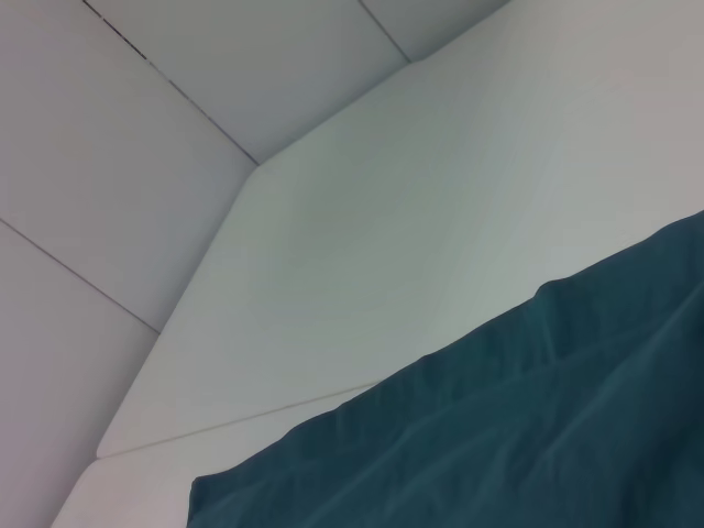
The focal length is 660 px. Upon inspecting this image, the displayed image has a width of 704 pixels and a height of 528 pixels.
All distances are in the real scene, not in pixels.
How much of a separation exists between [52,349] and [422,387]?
64.8 centimetres

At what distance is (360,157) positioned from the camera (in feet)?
2.937

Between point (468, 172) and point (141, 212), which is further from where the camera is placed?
point (141, 212)

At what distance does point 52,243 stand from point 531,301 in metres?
0.752

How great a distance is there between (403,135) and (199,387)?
393mm

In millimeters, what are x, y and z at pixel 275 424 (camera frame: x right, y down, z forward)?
(-75, 143, 606)

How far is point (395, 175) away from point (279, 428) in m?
0.327

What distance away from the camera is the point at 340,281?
0.699 meters

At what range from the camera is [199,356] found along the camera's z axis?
84.4cm

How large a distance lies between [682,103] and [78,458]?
2.763 ft

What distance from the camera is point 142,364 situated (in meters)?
1.019

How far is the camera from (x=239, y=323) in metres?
0.821

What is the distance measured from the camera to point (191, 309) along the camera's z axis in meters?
0.988

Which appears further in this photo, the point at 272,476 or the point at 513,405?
the point at 272,476

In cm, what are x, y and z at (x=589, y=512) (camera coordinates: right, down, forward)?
(11.4, 12.1, 33.3)

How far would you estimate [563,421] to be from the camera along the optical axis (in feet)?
1.241

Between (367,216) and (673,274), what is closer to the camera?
(673,274)

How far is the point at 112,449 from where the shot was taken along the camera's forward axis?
0.853m

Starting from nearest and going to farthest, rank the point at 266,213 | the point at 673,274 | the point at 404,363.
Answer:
the point at 673,274, the point at 404,363, the point at 266,213

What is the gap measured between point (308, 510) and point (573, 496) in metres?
0.214

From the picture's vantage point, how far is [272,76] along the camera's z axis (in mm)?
1082

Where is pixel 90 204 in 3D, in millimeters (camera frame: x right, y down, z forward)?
(-405, -94, 1018)

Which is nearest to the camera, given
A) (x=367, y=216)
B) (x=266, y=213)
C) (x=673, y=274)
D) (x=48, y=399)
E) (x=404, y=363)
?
(x=673, y=274)
